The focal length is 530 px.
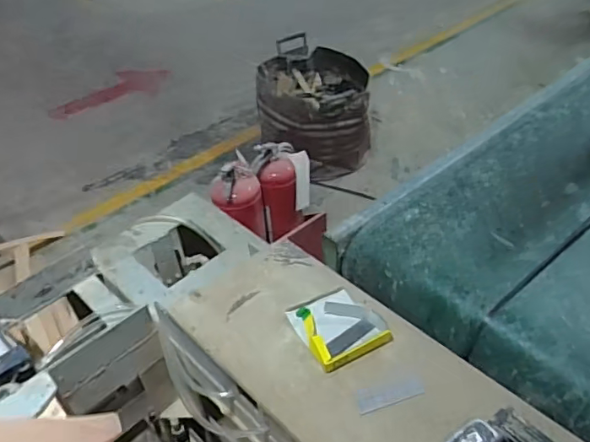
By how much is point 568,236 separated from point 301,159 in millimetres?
830

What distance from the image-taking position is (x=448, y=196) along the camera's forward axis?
123.8 centimetres

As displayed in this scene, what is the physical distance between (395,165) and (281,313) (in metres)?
1.56

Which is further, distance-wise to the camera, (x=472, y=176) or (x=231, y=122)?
(x=231, y=122)

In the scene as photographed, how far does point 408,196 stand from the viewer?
1245 mm

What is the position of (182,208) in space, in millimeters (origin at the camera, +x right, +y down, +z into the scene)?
(-270, -30, 1274)

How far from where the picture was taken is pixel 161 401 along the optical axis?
3.705 feet

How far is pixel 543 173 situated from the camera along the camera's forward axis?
1.25 m

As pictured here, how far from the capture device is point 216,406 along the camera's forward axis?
94.8 cm

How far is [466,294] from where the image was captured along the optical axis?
1020 millimetres

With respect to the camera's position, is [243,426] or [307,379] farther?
[243,426]

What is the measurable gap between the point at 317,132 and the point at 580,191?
125.4 cm

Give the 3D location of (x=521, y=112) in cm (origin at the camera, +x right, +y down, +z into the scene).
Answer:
(65.6, -31.5, 151.1)

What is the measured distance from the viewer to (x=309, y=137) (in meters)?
2.27

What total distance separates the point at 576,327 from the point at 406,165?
4.676 ft

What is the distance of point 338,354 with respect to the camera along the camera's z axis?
2.613 feet

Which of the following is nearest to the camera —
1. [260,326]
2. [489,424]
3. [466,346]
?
[489,424]

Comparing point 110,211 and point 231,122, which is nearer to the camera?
point 110,211

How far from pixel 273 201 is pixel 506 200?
73.4 cm

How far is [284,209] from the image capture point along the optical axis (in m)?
1.69

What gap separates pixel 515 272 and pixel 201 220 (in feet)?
2.27

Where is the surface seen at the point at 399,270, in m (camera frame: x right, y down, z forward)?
(0.219, 0.103, 1.094)

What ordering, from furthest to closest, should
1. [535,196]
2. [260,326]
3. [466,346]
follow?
[535,196], [466,346], [260,326]
